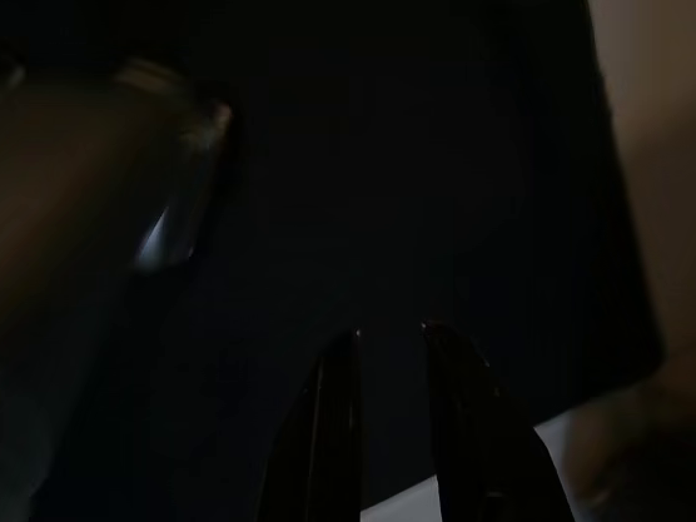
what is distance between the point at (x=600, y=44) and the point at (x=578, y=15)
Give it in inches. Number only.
1.6
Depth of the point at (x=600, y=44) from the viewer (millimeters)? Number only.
527
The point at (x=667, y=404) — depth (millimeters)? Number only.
784
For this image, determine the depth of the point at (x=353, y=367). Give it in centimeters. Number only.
9.0
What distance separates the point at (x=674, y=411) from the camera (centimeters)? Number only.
79.1
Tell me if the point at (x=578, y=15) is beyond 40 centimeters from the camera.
yes
